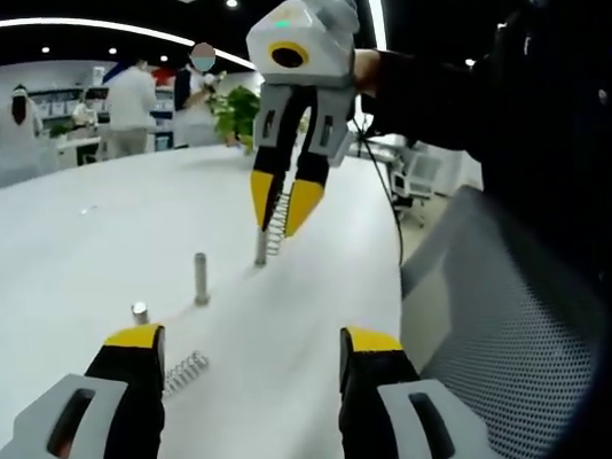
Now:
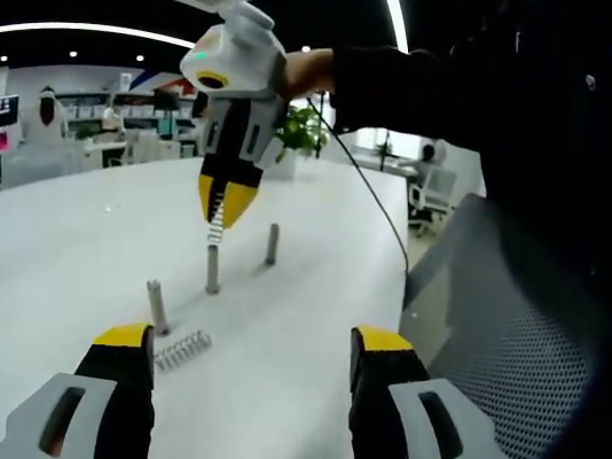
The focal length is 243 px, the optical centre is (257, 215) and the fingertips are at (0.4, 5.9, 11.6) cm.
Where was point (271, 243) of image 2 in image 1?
[260, 242]
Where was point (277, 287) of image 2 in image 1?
[272, 290]
